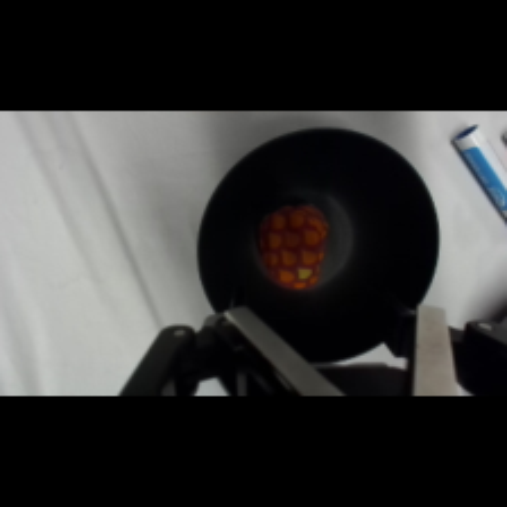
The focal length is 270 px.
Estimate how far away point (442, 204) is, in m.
0.251
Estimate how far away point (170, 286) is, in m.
0.261
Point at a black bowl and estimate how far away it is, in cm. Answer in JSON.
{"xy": [381, 259], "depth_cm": 23.8}
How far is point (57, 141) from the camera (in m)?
0.230
